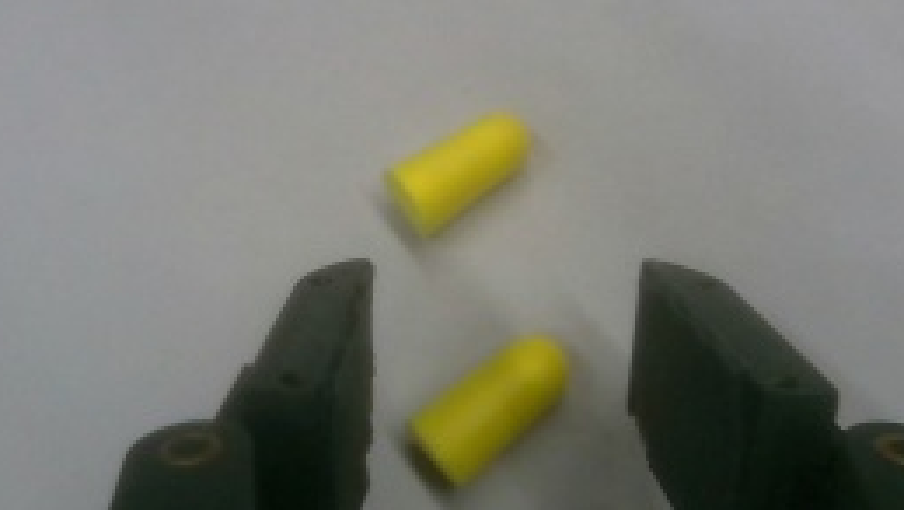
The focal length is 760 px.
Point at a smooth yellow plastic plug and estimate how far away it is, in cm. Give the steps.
Location: (490, 406)
Edges: (430, 460), (558, 346)
Apparent span = √((558 − 430)² + (460 − 346)²) = 171 px
Real span ≈ 2.5 cm
Depth = focal length × real span / apparent span = 760 × 2.5 / 171 = 11.1 cm
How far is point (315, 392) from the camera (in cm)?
6.9
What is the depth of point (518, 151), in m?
0.124
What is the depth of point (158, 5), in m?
0.149
